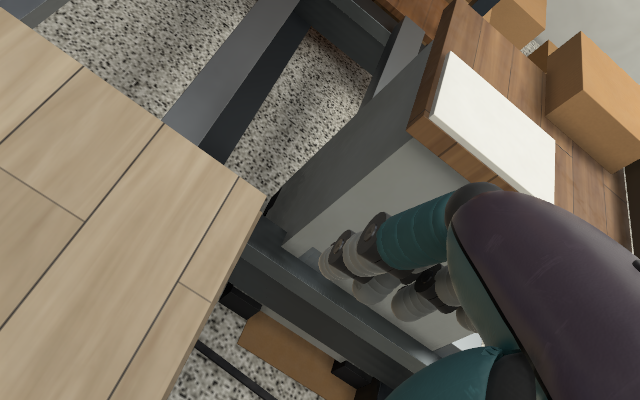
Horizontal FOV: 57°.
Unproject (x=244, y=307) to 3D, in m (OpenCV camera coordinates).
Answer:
(-0.210, 0.299, 1.638)

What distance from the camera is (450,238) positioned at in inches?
5.10

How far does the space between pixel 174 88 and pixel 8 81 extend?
1.184 meters

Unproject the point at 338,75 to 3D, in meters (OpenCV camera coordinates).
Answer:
(0.079, -0.529, 2.506)

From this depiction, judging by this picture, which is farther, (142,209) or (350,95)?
(350,95)

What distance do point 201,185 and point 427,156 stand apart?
0.453m

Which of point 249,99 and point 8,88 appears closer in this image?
point 8,88

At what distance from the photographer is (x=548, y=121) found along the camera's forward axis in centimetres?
129.7

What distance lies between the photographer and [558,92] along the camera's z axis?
1309mm

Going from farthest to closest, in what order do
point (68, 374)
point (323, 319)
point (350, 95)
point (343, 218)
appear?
1. point (350, 95)
2. point (323, 319)
3. point (343, 218)
4. point (68, 374)

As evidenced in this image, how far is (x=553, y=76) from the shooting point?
1377mm

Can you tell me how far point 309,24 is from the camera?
2333 millimetres

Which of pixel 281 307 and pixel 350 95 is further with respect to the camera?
pixel 350 95

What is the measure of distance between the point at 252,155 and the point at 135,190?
3.920ft

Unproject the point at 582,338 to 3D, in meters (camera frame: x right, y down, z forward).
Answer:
(0.039, 0.020, 0.087)

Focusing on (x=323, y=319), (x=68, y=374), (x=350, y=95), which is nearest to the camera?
(x=68, y=374)

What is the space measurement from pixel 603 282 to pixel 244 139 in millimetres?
1960

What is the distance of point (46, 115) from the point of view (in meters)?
0.796

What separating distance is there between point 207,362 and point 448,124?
36.61 inches

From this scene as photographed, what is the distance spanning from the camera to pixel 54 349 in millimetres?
661

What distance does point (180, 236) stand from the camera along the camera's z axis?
2.698 ft

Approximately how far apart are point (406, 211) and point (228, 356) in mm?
1512

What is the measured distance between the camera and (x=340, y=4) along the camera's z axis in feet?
7.266
